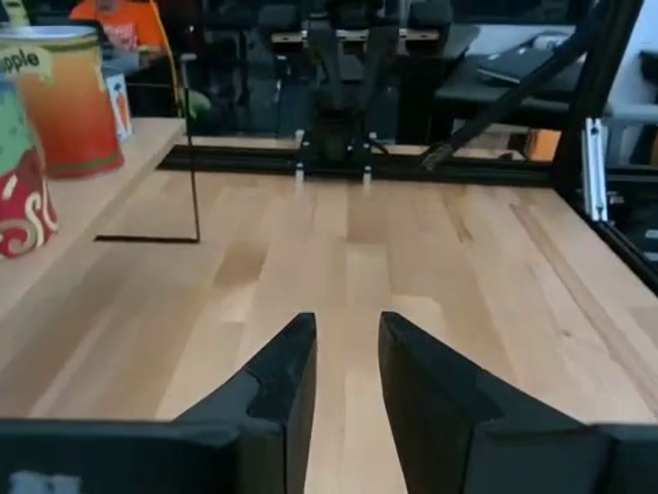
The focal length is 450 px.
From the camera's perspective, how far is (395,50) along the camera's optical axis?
18.10 inches

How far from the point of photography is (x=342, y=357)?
15.06 inches

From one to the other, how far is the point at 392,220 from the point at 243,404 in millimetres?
558

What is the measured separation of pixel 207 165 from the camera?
0.734 m

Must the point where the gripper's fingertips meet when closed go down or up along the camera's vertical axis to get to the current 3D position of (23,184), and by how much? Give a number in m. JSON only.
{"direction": "up", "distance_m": 0.053}

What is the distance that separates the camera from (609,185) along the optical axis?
722 mm

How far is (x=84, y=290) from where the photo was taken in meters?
0.442

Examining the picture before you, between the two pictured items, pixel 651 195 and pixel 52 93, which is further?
pixel 651 195

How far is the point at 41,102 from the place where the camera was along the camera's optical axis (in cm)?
28.9

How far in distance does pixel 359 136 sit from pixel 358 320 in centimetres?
40.1

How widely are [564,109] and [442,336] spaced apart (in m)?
0.756

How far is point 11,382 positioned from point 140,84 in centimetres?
199.0

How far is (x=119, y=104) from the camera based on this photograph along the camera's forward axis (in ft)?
1.291

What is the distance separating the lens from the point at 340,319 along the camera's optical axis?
1.397ft

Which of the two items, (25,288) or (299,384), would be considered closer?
(299,384)

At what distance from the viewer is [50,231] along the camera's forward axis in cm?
24.8

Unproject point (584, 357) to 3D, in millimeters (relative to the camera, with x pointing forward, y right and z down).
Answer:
(400, 224, 97)

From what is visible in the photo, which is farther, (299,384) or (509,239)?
(509,239)

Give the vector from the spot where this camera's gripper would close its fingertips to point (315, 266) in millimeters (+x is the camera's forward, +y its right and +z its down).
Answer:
(392, -19, 2)

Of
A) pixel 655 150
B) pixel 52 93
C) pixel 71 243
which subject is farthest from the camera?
pixel 655 150

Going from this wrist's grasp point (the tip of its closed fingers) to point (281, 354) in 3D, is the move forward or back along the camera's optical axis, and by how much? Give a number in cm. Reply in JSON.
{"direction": "back", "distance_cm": 3.0}

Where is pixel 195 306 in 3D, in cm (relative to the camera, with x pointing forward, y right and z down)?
(43.0, -13.2, 5.9)

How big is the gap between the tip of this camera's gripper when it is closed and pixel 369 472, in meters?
0.225

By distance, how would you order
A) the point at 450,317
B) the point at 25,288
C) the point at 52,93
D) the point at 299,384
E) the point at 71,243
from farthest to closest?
the point at 450,317, the point at 52,93, the point at 71,243, the point at 25,288, the point at 299,384

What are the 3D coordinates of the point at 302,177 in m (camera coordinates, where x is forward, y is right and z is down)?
(0.714, -0.044, -0.111)

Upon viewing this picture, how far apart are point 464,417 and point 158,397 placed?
0.326 meters

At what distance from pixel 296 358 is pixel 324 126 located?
2.140 ft
